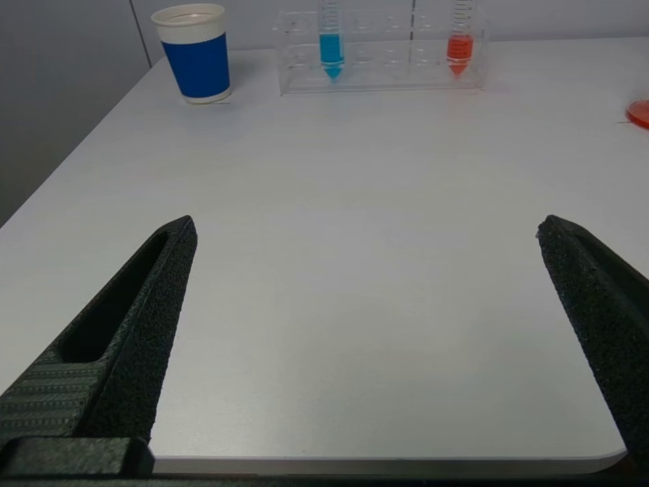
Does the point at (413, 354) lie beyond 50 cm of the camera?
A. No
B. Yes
A. No
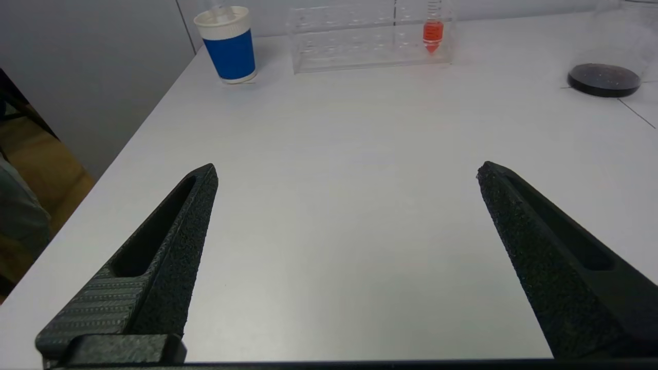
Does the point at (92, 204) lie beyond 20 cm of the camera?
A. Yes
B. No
A. Yes
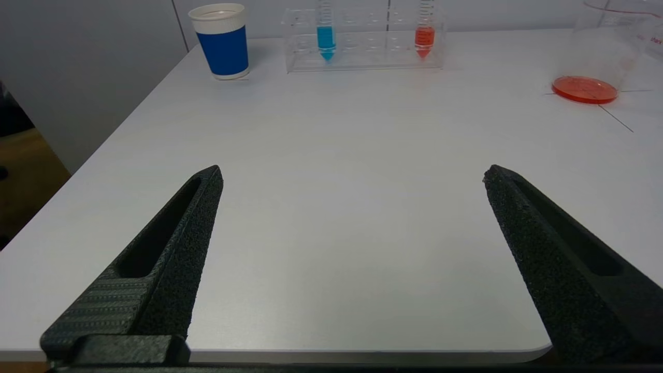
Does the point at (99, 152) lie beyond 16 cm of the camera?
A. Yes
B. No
A. Yes
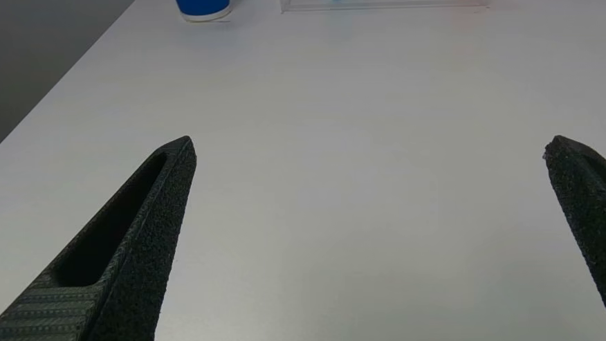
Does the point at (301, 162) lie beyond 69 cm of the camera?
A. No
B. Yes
A. No
